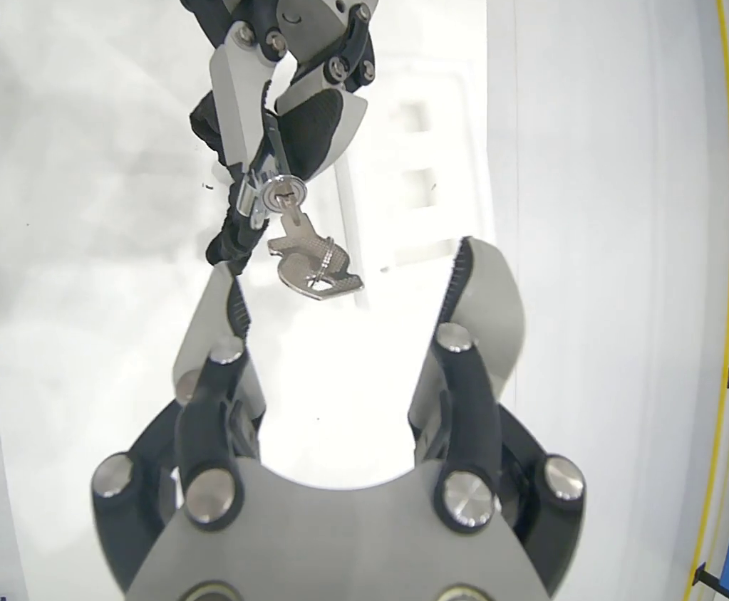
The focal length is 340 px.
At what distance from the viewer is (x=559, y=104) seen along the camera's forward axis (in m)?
1.33

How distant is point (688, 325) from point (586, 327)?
2.954 feet

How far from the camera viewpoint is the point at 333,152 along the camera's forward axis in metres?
0.14

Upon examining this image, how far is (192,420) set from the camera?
7.5cm

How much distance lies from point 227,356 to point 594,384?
192.5 centimetres

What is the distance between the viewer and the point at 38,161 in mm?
299

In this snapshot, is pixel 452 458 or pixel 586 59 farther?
pixel 586 59

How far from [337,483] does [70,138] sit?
0.52 meters

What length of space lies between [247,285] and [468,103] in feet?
1.26

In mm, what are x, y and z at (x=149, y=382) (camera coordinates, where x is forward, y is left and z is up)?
(374, 241, -93)

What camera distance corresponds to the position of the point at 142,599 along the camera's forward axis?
0.165 ft

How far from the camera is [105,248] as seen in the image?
336mm

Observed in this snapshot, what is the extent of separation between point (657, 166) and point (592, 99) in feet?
1.85

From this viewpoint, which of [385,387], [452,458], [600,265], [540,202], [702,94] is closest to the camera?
[452,458]

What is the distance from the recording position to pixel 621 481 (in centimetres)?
180.3

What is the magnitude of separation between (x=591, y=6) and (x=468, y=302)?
2073 mm

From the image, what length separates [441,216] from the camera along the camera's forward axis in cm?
45.0

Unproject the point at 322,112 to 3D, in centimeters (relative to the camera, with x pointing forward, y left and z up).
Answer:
(13.6, 1.9, 8.0)

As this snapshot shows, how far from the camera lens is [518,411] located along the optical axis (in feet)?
4.75

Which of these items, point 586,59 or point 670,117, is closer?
point 586,59

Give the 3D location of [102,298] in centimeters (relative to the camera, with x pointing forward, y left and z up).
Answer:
(34.3, 27.8, 0.1)

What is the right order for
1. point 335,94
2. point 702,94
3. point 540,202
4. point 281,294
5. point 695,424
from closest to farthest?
1. point 335,94
2. point 281,294
3. point 540,202
4. point 702,94
5. point 695,424

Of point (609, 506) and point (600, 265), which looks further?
point (609, 506)
